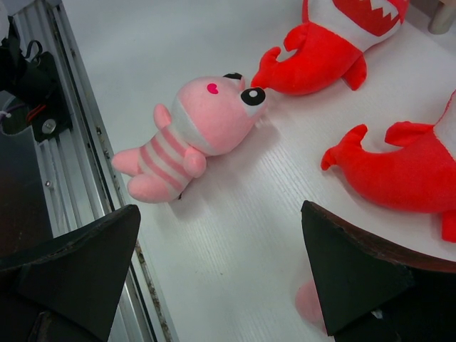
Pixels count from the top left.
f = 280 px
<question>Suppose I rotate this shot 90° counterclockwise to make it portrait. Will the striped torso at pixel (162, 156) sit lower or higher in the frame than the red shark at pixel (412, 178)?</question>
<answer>lower</answer>
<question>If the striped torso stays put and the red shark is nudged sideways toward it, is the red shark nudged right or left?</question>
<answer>left</answer>
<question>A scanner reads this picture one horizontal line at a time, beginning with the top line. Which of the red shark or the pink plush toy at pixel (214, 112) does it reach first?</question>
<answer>the pink plush toy</answer>
